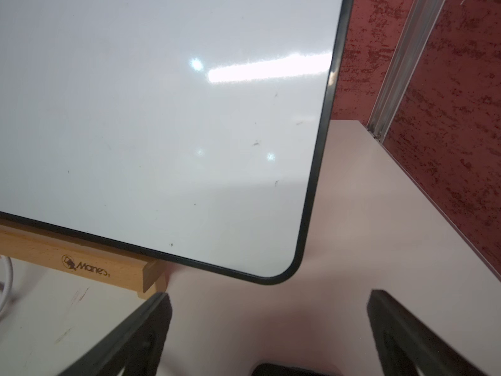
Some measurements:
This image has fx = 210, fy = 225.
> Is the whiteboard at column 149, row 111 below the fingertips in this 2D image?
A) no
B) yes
A) no
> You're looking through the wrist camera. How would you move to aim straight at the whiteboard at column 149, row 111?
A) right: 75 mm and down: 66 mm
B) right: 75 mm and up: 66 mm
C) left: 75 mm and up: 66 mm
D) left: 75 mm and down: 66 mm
C) left: 75 mm and up: 66 mm
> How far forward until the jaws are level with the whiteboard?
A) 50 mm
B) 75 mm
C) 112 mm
B) 75 mm
